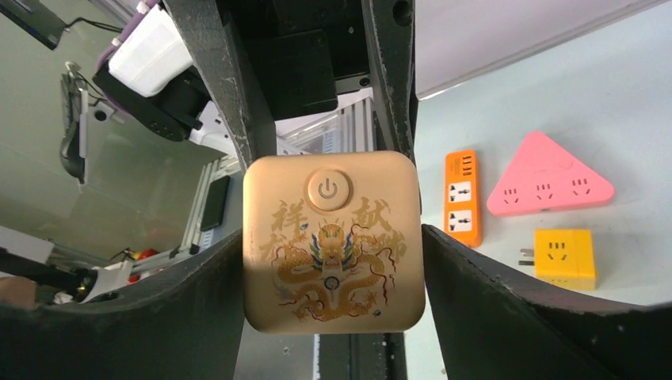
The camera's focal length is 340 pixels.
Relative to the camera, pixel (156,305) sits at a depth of 69 mm.
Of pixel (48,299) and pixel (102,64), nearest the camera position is pixel (102,64).
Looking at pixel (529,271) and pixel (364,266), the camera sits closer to pixel (364,266).
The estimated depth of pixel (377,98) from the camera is 150 mm.
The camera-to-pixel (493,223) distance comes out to 514 mm.
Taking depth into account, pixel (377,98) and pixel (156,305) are 117 mm apart.
